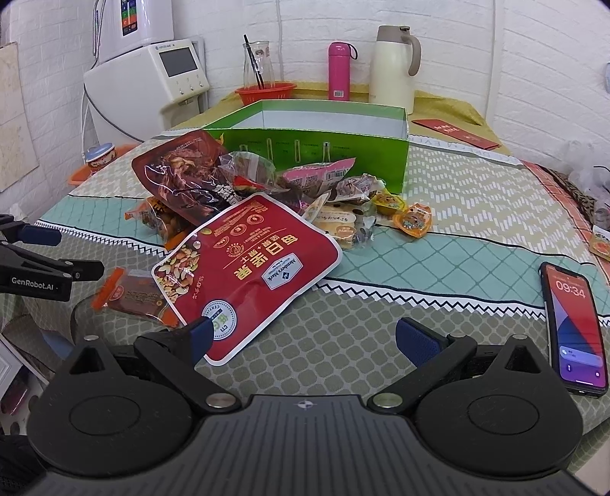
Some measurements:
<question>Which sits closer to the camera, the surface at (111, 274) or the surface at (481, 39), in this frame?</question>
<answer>surface at (111, 274)</answer>
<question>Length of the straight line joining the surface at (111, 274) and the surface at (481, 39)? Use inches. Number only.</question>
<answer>40</answer>
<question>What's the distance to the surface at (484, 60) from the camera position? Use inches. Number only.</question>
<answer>23</answer>
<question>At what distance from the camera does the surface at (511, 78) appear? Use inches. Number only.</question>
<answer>23</answer>
